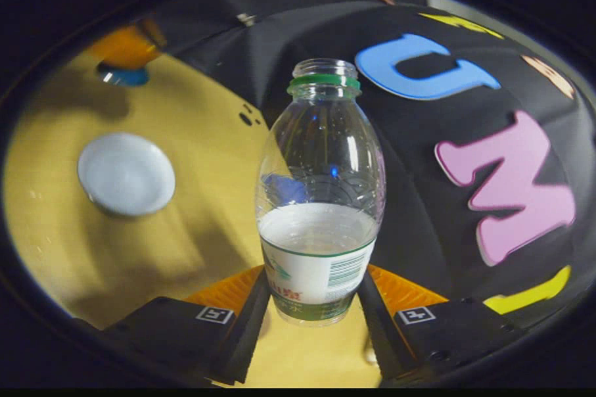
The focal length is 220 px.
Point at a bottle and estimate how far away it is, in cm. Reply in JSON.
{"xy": [321, 192], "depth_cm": 8.7}
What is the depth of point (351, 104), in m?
0.089
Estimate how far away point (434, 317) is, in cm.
6.9
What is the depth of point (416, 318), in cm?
7.1
